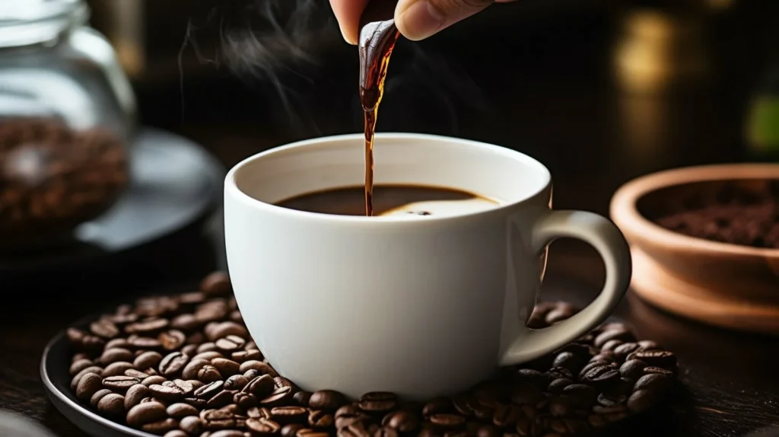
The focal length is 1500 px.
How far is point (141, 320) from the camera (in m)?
0.438
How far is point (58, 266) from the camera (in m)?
0.477
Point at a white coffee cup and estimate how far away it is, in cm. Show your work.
Position in the image: (402, 267)
Endpoints: (227, 261), (629, 273)
Apparent size = sqrt((629 - 227)**2 + (273 - 261)**2) = 402 px
True size ~ 10.0 cm
Distance from the camera = focal length * true size / apparent size = 1500 * 10.0 / 402 = 37.3 cm
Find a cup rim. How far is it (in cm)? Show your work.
Position in the image: (379, 219)
Endpoints: (224, 186), (549, 174)
Apparent size = sqrt((549 - 224)**2 + (186 - 174)**2) = 325 px
True size ~ 8.2 cm
Distance from the camera = focal length * true size / apparent size = 1500 * 8.2 / 325 = 37.8 cm
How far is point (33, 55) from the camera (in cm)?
53.7
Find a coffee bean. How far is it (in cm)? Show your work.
Position in the image: (655, 358)
Endpoints: (627, 355), (675, 361)
Apparent size = sqrt((675 - 627)**2 + (361 - 355)**2) = 48 px
True size ~ 1.3 cm
Distance from the camera = focal length * true size / apparent size = 1500 * 1.3 / 48 = 40.6 cm
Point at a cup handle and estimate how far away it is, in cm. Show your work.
Position in the image: (603, 301)
Endpoints: (529, 360), (605, 218)
Apparent size = sqrt((605 - 529)**2 + (360 - 218)**2) = 161 px
True size ~ 4.0 cm
Distance from the camera = focal length * true size / apparent size = 1500 * 4.0 / 161 = 37.3 cm
